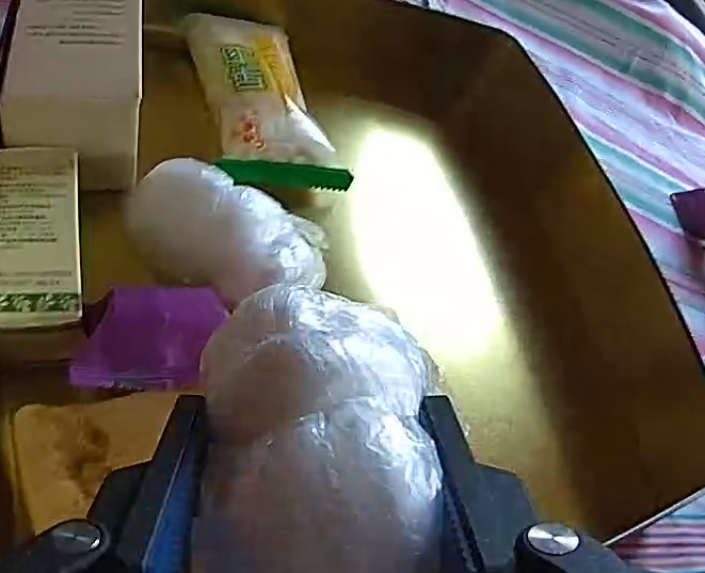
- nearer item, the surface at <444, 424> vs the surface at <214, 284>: the surface at <444, 424>
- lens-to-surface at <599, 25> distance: 54.6 centimetres
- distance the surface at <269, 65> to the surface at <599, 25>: 40.1 centimetres
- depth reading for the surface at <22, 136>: 20.7 centimetres
